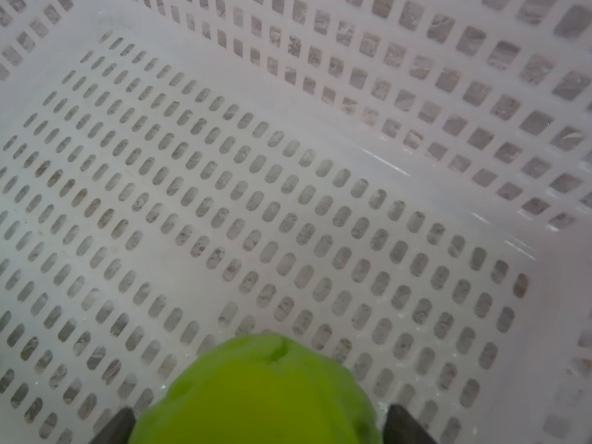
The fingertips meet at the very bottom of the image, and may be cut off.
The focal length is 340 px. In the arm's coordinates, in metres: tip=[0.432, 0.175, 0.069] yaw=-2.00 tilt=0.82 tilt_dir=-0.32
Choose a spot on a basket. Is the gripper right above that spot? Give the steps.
Basket: at (119, 153)
Spot straight below the gripper: (254, 426)
Offset right in the picture ≈ -0.077 m
Offset up in the picture ≈ 0.112 m
Picture right, in the arm's axes = (cos(yaw), sin(yaw)) = (cos(-2.00), sin(-2.00)) = (-0.416, -0.909)
Picture up, in the arm's axes = (-sin(yaw), cos(yaw)) = (0.909, -0.416)
Move = offset right * picture right + offset up * picture up = -0.077 * (-0.416, -0.909) + 0.112 * (0.909, -0.416) = (0.134, 0.023) m
Goal = tip + move = (0.432, 0.175) + (0.134, 0.023) = (0.566, 0.198) m
Distance to move = sqrt(0.134^2 + 0.023^2) = 0.136 m
Lined up (within 0.02 m)? 0.136 >= 0.02, so no
